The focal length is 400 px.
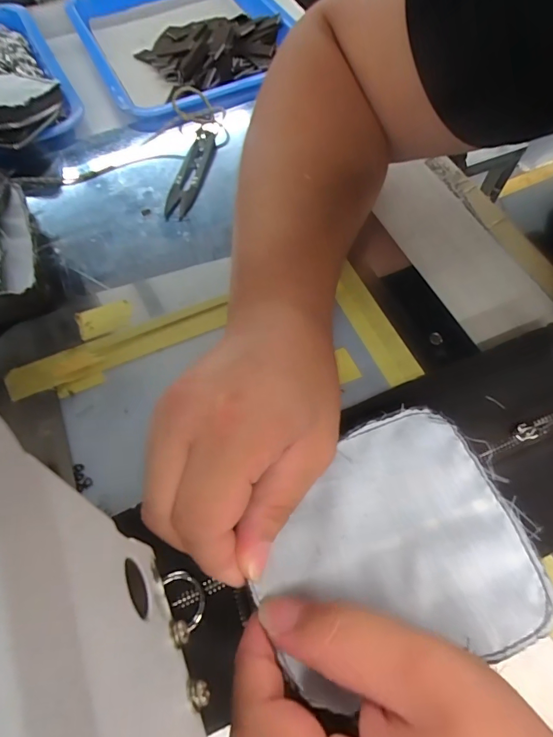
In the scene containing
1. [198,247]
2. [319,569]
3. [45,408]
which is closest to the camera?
[319,569]

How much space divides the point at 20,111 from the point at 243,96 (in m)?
0.204

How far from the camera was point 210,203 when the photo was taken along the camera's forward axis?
1.116 feet

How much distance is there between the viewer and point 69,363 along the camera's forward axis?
0.908 ft

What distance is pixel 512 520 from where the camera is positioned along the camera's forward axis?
0.663 ft

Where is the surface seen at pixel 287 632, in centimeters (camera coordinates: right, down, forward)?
(0.4, 10.4, 15.9)

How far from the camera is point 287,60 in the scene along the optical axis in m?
0.274

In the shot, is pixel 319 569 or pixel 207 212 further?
pixel 207 212

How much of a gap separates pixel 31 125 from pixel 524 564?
49.6 centimetres

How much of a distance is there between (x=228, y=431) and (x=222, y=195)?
0.264 m

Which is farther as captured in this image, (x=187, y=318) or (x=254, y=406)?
(x=187, y=318)

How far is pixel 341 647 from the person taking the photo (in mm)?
148

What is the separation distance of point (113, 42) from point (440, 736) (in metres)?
0.668

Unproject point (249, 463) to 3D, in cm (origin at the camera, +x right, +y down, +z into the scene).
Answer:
(-1.0, 3.6, 15.1)

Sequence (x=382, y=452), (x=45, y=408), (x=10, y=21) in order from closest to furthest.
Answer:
(x=382, y=452), (x=45, y=408), (x=10, y=21)

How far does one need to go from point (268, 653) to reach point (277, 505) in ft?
0.180

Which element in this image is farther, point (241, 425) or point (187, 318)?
point (187, 318)

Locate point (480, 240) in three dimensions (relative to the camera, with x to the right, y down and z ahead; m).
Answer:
(0.176, -0.110, 0.347)

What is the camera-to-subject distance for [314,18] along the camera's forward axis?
0.271 meters

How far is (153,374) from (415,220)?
0.863 ft

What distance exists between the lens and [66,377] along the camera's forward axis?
0.273 m

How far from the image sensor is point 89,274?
315 mm

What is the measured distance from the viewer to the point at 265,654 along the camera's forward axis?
0.156 m
